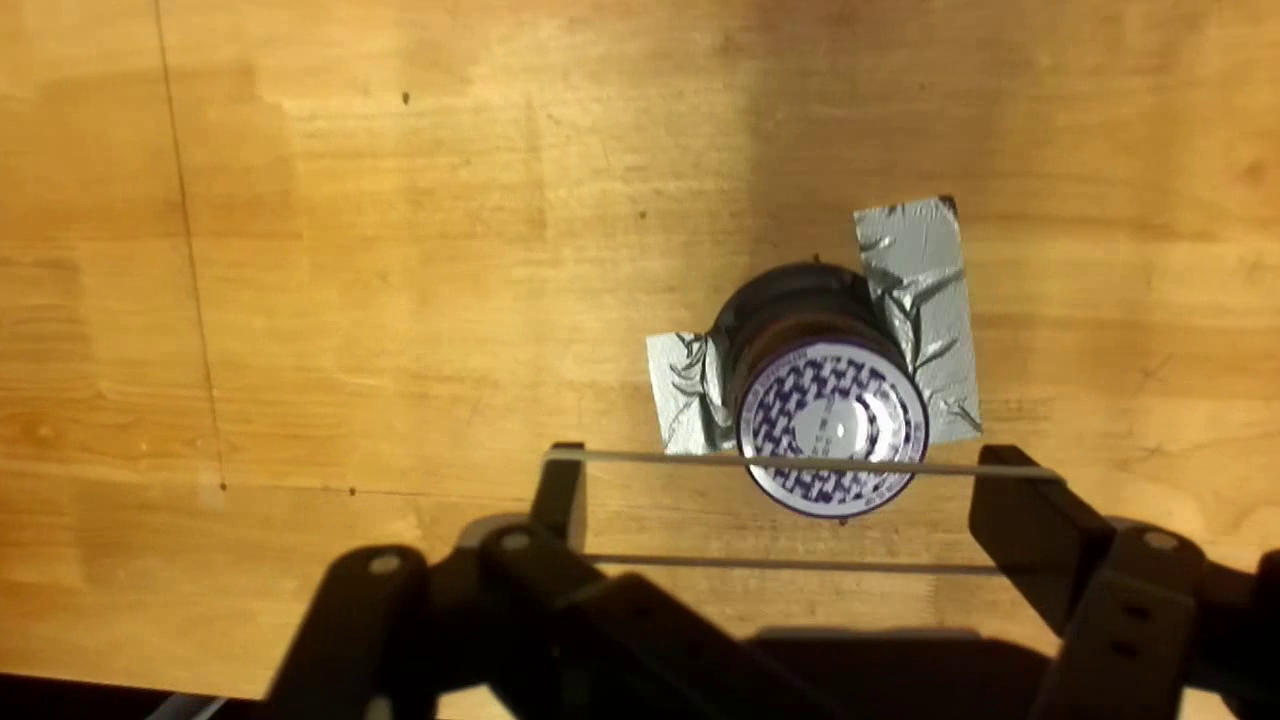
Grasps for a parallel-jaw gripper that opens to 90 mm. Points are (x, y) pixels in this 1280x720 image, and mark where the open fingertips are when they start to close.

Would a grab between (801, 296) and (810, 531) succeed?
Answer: Yes

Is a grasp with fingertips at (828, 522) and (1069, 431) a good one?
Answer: No

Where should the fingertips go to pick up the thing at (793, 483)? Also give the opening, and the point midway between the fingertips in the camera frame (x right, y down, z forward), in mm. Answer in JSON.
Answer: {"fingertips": [[708, 455], [945, 379]], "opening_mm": 90, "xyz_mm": [66, 20, 271]}

